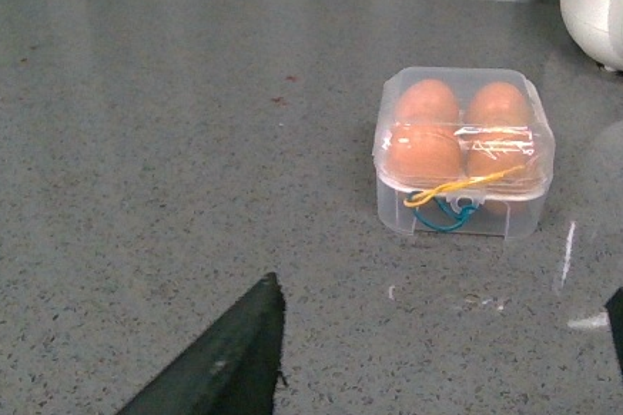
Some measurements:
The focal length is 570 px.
left or right for the box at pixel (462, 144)
right
What is the projected distance from the fingertips to the box along the approach direction? No need to be exact. Write numbers in words.
eight inches
